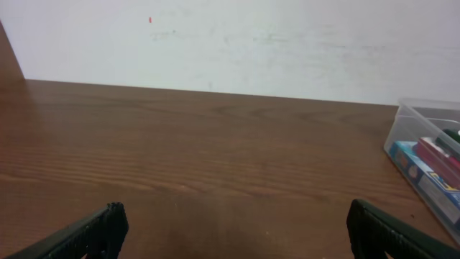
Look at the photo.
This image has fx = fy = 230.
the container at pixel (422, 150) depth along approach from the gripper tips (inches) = 9
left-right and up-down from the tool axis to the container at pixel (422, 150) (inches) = right 11, down 4
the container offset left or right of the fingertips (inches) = right 11
